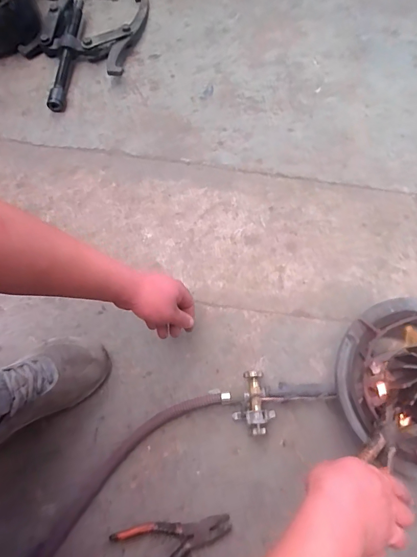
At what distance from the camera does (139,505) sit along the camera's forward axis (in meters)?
0.640

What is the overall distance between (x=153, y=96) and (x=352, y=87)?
1.583ft

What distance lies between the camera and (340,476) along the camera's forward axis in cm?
41.7

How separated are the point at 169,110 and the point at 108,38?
0.238 meters

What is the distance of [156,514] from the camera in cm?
63.9

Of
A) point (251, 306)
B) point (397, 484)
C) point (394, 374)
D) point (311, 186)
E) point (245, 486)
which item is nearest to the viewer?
point (397, 484)

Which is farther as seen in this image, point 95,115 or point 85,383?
point 95,115

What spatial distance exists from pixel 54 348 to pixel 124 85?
636 mm

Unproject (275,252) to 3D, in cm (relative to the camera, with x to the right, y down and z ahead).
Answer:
(13.7, -5.5, 79.3)

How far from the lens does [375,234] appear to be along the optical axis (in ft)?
2.693

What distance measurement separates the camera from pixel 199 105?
89.5 centimetres

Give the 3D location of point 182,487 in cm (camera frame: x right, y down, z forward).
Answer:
(-4.6, 35.5, 65.5)

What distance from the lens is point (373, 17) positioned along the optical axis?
3.304ft

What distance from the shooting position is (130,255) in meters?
0.768

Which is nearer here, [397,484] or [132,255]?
[397,484]

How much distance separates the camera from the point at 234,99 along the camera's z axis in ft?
2.972

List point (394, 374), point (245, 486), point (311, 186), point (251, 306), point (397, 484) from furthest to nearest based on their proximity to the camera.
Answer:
point (311, 186), point (251, 306), point (245, 486), point (394, 374), point (397, 484)

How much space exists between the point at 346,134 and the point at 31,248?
0.774 meters

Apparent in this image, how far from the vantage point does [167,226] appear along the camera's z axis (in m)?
0.803

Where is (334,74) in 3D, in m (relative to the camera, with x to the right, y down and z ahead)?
(0.310, -0.505, 0.944)

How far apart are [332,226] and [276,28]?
554 millimetres

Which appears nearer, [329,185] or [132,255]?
[132,255]

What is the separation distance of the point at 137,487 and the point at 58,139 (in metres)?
0.732
